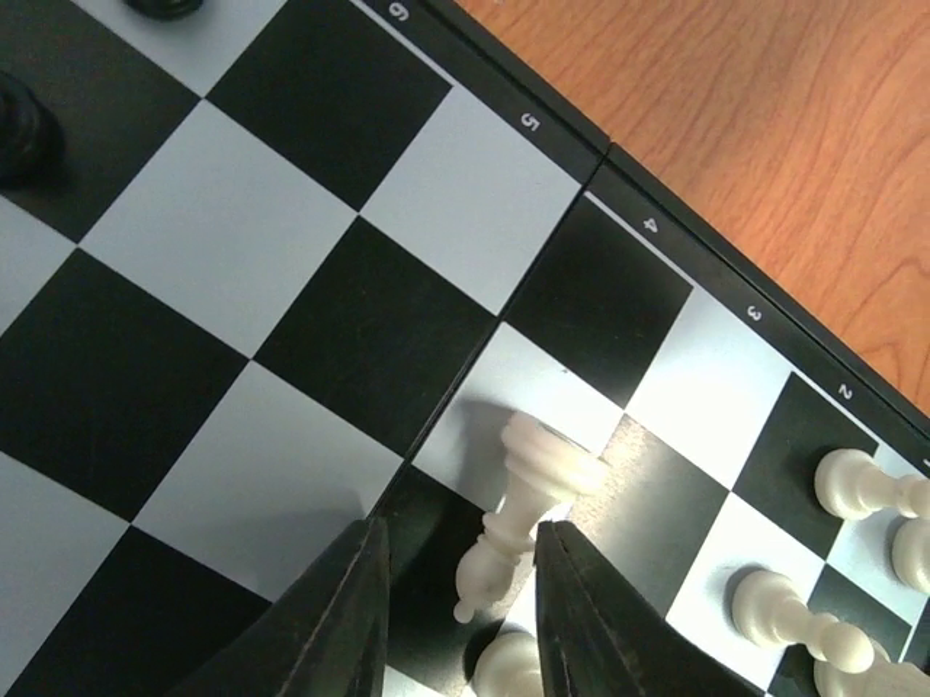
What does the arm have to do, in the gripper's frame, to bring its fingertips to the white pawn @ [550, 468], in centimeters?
1.4 cm to the right / 1.4 cm up / 0.6 cm forward

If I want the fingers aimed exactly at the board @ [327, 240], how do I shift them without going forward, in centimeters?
2.4 cm to the left / 4.7 cm up

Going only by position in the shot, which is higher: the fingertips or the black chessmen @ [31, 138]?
the black chessmen @ [31, 138]

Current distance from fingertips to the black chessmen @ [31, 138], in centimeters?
9.3 cm

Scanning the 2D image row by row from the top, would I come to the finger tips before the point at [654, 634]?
yes

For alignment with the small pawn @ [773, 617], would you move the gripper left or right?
right

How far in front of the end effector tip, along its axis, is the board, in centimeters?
2.7 cm

